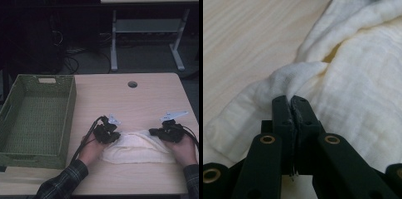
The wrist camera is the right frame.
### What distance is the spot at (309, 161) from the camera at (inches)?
Looks like 3.1 in.

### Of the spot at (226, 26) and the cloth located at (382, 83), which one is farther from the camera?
The spot at (226, 26) lies farther out.

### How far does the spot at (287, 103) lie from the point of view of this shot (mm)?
Its depth is about 92 mm.

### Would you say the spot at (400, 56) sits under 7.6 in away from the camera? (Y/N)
Y

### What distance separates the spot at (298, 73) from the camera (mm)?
That's 96 mm.

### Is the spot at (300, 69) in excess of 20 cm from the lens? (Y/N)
N

